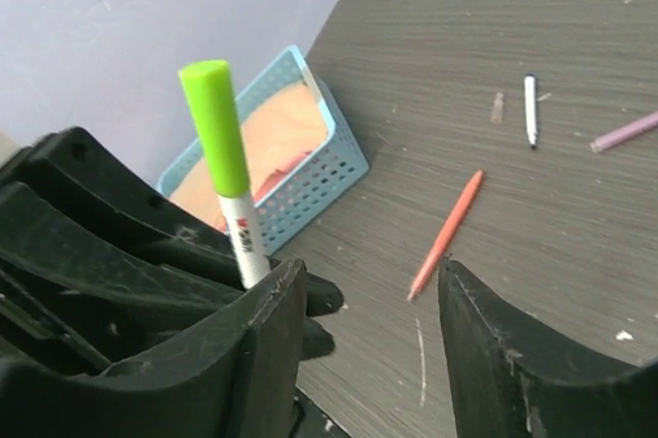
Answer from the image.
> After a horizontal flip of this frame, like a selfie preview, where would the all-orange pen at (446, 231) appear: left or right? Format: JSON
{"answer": "left"}
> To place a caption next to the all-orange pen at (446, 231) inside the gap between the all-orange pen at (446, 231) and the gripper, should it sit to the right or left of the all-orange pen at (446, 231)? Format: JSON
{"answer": "left"}
